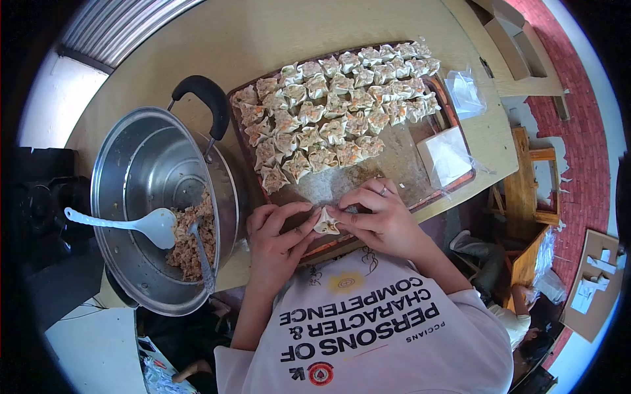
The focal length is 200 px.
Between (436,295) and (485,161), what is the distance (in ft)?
1.033

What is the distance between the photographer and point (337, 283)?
10.30 inches

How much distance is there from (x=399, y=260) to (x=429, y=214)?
108 millimetres

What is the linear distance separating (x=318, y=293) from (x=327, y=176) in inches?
6.48

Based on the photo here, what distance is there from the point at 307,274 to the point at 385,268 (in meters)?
0.134

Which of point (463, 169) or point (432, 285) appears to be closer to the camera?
point (432, 285)

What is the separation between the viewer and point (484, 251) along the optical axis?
1.203m

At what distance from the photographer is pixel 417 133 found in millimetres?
296

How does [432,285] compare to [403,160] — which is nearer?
[432,285]

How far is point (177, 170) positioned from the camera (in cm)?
28.7

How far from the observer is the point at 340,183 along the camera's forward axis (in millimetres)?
294

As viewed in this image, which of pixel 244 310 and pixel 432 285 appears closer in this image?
pixel 432 285

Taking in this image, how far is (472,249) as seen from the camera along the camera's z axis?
1285 millimetres

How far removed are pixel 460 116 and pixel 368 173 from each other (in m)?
0.243

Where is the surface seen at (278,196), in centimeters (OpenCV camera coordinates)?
(-6.8, -0.9, 29.2)

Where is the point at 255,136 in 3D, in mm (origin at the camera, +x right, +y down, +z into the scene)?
(-97, -92, 260)

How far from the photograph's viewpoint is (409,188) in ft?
0.993

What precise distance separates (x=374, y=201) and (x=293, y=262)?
0.458 feet

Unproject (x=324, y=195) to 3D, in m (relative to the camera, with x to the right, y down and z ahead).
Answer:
(0.000, -0.009, 0.294)

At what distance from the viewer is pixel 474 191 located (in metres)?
0.325

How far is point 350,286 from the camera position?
25.0 cm
